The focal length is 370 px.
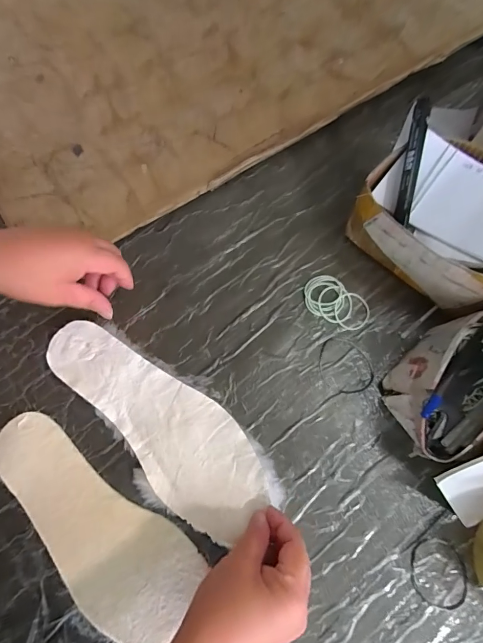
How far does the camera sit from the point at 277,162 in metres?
0.49

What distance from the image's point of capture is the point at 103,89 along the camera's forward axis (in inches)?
20.26

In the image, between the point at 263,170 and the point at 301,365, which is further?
the point at 263,170

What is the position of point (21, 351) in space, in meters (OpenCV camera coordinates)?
(-0.246, 0.033, 0.417)

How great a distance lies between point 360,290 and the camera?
1.429 ft

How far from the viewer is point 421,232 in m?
0.38

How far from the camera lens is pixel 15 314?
17.02 inches

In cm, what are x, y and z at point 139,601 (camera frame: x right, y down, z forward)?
(-8.9, 24.6, 32.8)

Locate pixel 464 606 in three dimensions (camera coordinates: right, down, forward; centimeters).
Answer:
(19.6, 25.1, 32.7)

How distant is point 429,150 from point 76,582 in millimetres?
532

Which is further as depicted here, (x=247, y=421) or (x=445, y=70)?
(x=445, y=70)

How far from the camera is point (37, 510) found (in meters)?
0.35

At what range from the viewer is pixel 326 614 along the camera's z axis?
329 millimetres

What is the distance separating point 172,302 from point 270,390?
151 millimetres

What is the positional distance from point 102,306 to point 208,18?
457 mm

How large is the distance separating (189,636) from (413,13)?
75.2 centimetres

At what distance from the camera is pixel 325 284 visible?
433 millimetres

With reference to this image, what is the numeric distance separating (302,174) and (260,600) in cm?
45.4

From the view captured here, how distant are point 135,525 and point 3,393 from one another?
199 millimetres

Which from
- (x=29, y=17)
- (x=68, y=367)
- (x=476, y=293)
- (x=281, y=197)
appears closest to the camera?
(x=476, y=293)

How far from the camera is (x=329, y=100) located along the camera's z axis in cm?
48.6

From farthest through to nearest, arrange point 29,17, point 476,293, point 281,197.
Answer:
point 29,17, point 281,197, point 476,293

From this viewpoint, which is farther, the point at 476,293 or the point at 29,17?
the point at 29,17
